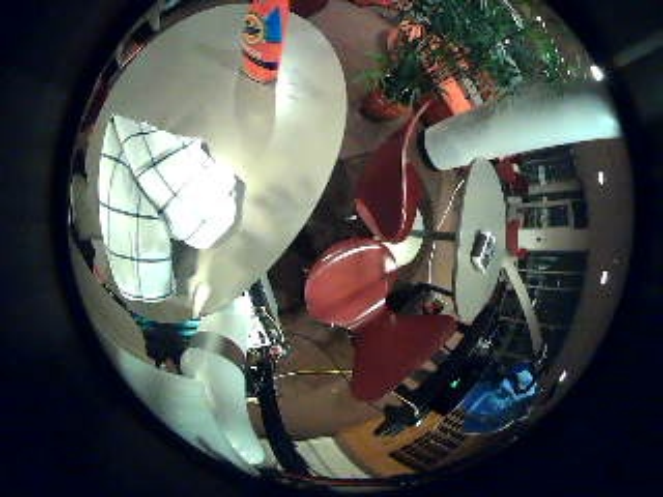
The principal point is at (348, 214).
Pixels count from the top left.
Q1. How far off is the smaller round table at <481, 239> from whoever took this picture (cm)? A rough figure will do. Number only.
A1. 54

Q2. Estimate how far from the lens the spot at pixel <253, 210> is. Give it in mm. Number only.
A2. 224

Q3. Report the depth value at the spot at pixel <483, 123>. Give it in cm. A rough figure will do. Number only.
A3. 91

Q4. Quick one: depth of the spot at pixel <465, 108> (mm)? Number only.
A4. 1490

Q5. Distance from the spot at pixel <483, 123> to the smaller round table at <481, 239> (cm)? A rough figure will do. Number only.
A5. 102

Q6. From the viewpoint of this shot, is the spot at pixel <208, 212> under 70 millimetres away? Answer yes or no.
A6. no

